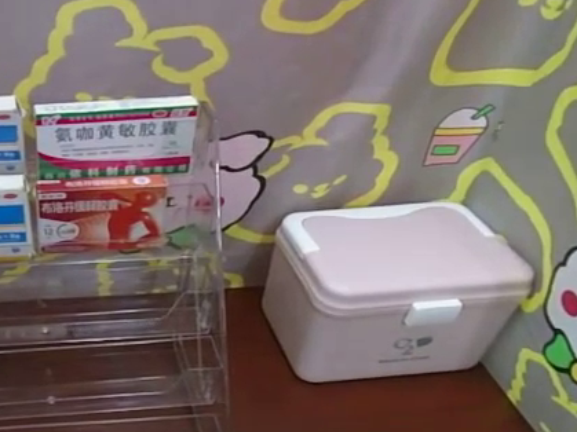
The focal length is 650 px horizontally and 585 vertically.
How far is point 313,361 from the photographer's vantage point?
2.439 ft

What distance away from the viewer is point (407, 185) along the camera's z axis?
0.835 meters

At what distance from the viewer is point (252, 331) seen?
80.5 centimetres

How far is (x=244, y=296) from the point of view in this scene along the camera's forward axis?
84.7 cm

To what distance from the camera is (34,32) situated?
550 millimetres

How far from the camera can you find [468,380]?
81.0 cm

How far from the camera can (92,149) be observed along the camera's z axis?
0.534 meters
